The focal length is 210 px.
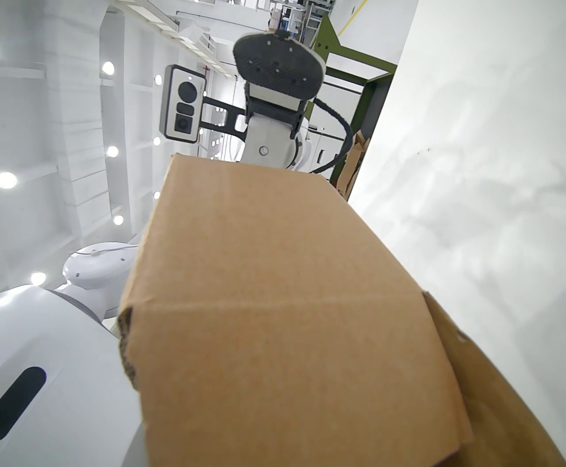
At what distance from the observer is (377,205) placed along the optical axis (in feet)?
1.485

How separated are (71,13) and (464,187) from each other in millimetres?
4736

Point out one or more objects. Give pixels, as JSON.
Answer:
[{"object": "carton", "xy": [283, 309]}]

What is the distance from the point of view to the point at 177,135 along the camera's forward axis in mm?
212

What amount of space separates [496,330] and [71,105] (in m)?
4.651

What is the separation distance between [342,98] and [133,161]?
453.5 centimetres

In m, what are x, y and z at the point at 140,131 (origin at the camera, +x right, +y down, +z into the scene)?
(-2.761, -1.900, 4.206)

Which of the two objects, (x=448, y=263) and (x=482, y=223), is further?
(x=448, y=263)

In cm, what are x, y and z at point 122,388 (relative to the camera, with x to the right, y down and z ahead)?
(-17.7, 18.9, 22.8)

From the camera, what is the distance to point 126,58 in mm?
3462

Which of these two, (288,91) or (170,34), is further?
(170,34)

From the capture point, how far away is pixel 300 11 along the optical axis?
140.87 inches

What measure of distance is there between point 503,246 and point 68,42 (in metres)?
4.693

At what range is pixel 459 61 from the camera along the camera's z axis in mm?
279

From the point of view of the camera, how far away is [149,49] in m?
3.860

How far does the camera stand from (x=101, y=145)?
139.63 inches

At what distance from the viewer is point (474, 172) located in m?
0.244

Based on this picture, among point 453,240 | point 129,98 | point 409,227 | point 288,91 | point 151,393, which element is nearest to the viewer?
point 151,393
